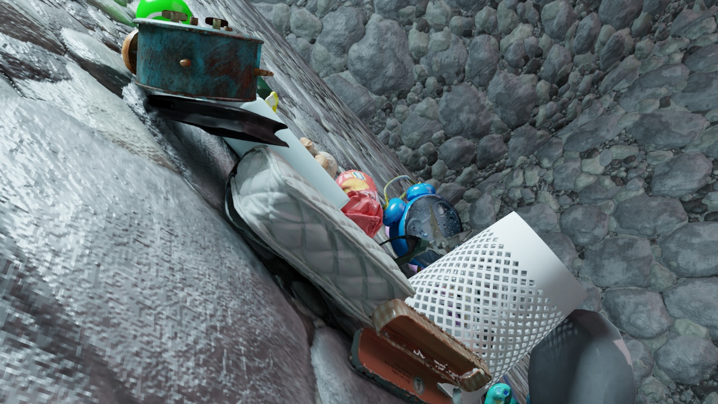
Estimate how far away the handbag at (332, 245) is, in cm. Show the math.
Edge pixels: (245, 153), (408, 298)
True size across the line of sight ≈ 21.1 cm
Size in pixels = √((408 − 245)² + (298 − 153)²) = 218 px
Focal length ≈ 510 px
Depth = focal length × true size / size in pixels = 510 × 21.1 / 218 = 49.4 cm
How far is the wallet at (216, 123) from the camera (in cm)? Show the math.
Edge pixels: (143, 102), (287, 128)
True size across the line of sight ≈ 13.9 cm
Size in pixels = √((287 − 143)² + (128 − 102)²) = 146 px
Depth = focal length × true size / size in pixels = 510 × 13.9 / 146 = 48.6 cm
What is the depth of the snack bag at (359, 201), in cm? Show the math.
Edge pixels: (352, 169), (371, 237)
True size across the line of sight ≈ 10.6 cm
Size in pixels = √((371 − 352)² + (237 − 169)²) = 71 px
Depth = focal length × true size / size in pixels = 510 × 10.6 / 71 = 76.1 cm
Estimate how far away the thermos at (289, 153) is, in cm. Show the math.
Edge pixels: (245, 102), (338, 208)
True size across the line of sight ≈ 16.4 cm
Size in pixels = √((338 − 245)² + (208 − 102)²) = 141 px
Depth = focal length × true size / size in pixels = 510 × 16.4 / 141 = 59.3 cm
